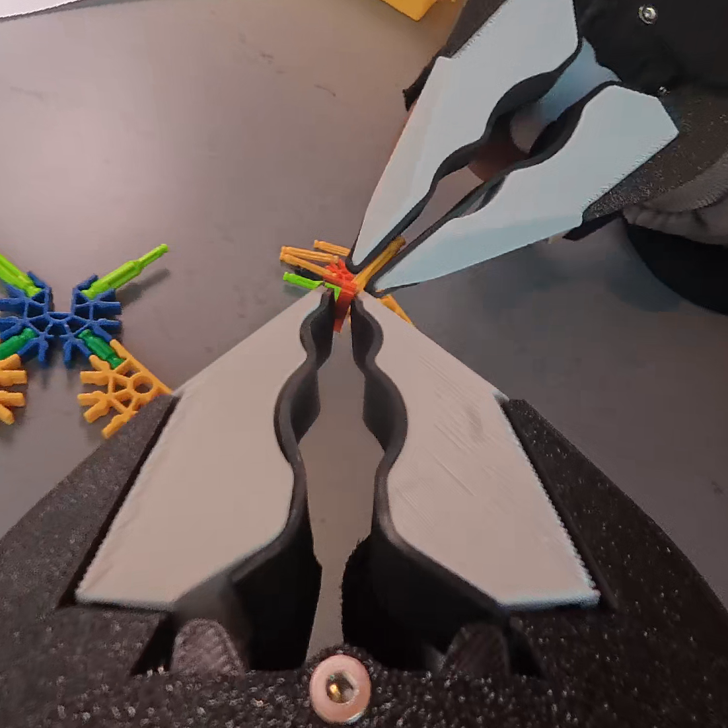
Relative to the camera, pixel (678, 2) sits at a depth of 0.156m.
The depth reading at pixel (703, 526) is 0.242m.
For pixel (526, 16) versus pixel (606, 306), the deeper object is pixel (606, 306).
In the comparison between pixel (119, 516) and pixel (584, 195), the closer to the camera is pixel (119, 516).
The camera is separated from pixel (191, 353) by 0.193m.
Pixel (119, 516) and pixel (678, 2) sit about 0.197m from each other.
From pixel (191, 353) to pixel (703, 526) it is 0.231m.
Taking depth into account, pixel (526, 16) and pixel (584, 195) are 0.055m apart.
